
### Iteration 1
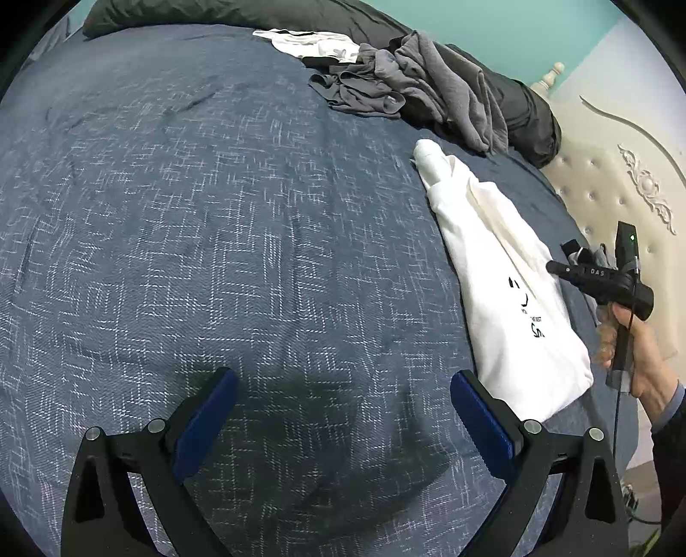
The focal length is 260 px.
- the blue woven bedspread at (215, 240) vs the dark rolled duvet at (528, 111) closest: blue woven bedspread
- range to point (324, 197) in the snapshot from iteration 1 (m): 0.17

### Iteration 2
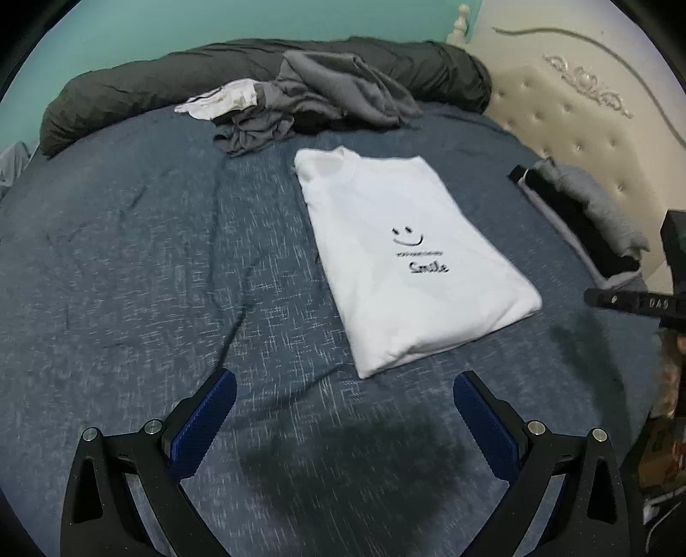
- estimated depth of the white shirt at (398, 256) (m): 0.25
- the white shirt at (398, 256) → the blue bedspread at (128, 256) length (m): 0.29
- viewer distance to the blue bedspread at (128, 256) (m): 0.22
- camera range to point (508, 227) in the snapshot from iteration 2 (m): 0.34
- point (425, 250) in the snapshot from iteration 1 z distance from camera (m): 0.20

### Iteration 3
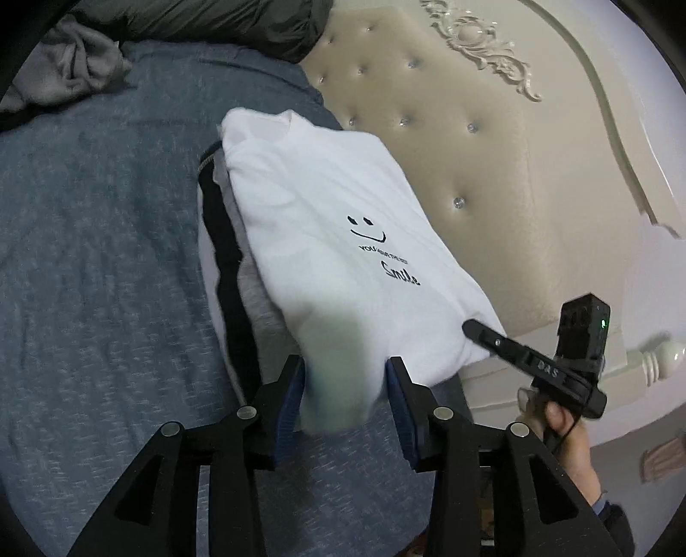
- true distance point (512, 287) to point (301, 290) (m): 0.35
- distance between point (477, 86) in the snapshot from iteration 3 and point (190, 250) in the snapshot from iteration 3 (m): 0.42
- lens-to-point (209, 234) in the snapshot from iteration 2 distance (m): 0.25
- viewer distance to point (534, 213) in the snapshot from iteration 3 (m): 0.28
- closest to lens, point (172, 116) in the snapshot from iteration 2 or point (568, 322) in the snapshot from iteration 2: point (568, 322) in the snapshot from iteration 2
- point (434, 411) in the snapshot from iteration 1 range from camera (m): 0.15
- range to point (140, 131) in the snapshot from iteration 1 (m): 0.13
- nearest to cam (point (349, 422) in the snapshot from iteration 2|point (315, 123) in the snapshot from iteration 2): point (349, 422) in the snapshot from iteration 2
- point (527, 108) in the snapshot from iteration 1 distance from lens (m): 0.54
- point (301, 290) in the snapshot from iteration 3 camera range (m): 0.12
